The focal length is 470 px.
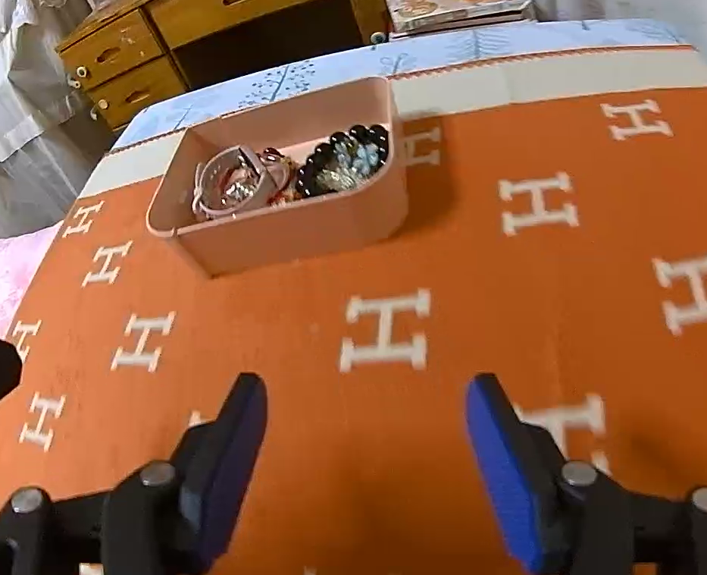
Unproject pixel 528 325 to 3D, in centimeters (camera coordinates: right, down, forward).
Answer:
(8.8, 2.0, 22.3)

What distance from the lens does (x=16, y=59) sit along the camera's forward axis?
97.7 cm

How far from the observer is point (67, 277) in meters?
0.383

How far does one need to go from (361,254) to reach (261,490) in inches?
5.91

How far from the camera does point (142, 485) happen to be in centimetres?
7.5

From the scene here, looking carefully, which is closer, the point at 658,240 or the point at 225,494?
the point at 225,494

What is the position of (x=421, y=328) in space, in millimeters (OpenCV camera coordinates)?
(36, 22, 242)

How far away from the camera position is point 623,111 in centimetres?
28.5

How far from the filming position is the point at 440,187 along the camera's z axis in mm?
296

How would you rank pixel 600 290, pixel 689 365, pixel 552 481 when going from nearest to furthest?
pixel 552 481 → pixel 689 365 → pixel 600 290

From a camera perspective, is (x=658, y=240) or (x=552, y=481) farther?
(x=658, y=240)

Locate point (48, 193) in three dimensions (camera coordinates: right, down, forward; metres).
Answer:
(-1.067, -0.313, 1.342)

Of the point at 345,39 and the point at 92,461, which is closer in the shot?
the point at 92,461

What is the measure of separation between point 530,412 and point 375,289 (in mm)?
112

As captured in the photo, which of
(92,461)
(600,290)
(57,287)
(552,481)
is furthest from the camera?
(57,287)

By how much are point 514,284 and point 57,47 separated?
1.376m

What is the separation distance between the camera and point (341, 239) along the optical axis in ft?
0.923

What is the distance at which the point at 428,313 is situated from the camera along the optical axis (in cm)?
24.6

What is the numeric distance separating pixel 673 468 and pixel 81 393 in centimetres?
36.6

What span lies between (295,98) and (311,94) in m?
0.013

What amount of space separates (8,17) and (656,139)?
5.215ft

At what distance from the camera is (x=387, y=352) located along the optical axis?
240 mm

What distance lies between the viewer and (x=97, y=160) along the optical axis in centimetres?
130.7
